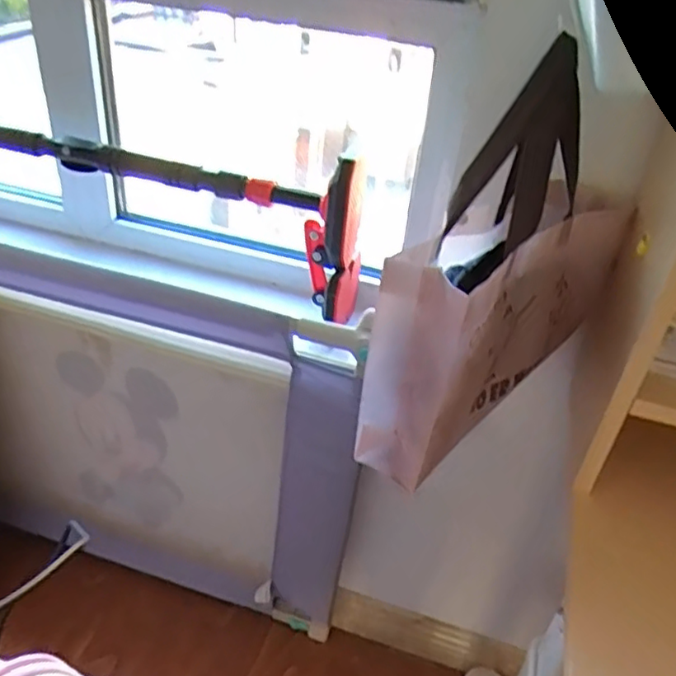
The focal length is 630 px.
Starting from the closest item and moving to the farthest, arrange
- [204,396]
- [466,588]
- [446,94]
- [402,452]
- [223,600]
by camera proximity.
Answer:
[402,452] < [446,94] < [204,396] < [466,588] < [223,600]

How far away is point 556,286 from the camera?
1.963 ft

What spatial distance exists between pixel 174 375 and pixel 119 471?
28.7 centimetres

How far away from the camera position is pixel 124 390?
3.218 feet

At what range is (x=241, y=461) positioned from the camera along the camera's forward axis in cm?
100.6

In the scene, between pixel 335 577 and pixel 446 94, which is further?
pixel 335 577

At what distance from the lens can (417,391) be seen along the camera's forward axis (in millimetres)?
516

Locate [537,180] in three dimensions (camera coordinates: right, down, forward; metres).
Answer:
(0.153, -0.121, 0.485)

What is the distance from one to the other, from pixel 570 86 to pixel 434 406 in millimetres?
265

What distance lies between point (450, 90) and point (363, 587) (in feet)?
2.694

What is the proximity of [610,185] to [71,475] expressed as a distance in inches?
39.25

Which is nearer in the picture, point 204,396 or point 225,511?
point 204,396

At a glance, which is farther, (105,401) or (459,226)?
(105,401)

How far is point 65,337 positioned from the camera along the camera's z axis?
0.951 metres

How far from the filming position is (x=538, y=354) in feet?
2.109

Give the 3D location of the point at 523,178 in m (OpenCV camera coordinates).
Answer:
(0.145, -0.125, 0.495)

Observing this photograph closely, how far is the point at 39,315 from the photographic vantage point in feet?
3.040

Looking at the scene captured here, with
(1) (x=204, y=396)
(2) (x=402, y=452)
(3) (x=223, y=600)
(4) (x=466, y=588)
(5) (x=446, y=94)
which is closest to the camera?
(2) (x=402, y=452)

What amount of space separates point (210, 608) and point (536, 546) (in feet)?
1.951

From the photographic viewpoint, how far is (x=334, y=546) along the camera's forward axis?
103.0cm

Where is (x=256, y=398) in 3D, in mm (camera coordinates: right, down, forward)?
(-116, 87, 904)

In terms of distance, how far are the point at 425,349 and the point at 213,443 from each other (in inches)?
23.53

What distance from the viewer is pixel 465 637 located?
107.2 centimetres
